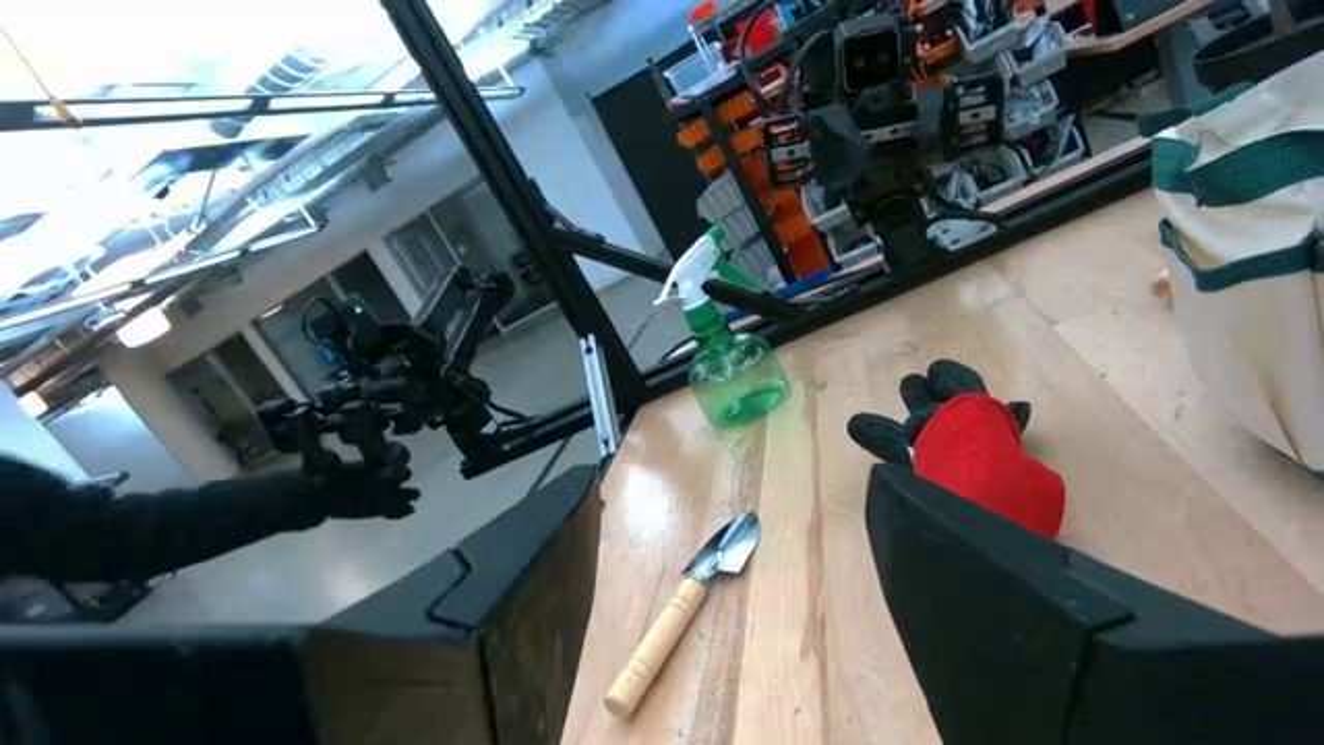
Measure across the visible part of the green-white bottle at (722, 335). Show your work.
Physical size ≈ 16.6 cm
Edge pixels: (688, 251), (756, 418)
Size in the image = √((756 − 688)² + (418 − 251)²) = 180 px
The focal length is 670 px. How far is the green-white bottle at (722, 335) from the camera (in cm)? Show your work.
Depth = focal length × physical size / size in the image = 670 × 16.6 / 180 = 61.8 cm
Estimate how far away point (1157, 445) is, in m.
0.340
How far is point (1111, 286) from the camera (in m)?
0.506
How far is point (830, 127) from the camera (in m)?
0.506
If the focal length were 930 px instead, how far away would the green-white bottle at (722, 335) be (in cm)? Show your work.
Depth = focal length × physical size / size in the image = 930 × 16.6 / 180 = 85.8 cm
